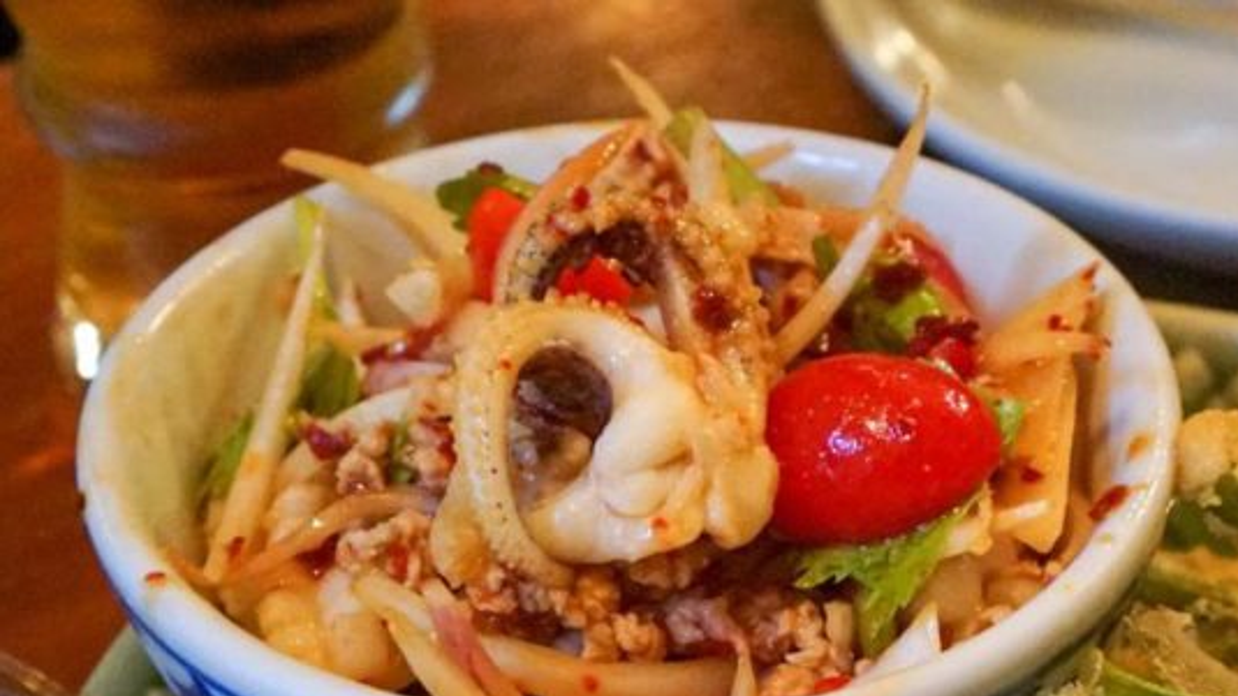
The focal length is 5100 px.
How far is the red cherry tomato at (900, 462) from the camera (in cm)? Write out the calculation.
Edge pixels: (767, 442), (1004, 442)
Actual span ≈ 2.6 cm
Span in the image = 1004 - 767 = 237 px
Depth = focal length * actual span / span in the image = 5100 * 2.6 / 237 = 55.9 cm
